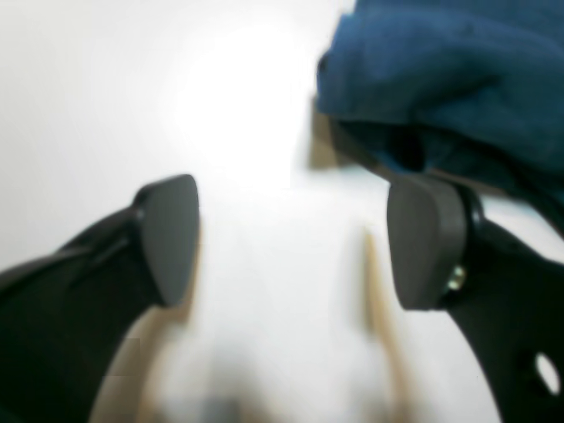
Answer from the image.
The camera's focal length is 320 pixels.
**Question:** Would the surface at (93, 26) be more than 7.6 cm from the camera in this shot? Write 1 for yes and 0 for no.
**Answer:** 1

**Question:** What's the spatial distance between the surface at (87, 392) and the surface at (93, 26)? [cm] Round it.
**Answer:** around 15 cm

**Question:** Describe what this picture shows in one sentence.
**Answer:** Two dark gripper fingers are open above a shiny white surface, with a piece of dark blue fabric lying at the upper right.

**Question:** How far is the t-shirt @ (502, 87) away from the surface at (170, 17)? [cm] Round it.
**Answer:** around 14 cm

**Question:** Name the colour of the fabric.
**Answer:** Dark blue

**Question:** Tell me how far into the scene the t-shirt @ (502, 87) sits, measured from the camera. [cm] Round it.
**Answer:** around 11 cm

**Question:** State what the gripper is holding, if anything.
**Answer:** The gripper isn't holding anything; its fingers are apart with nothing between them.

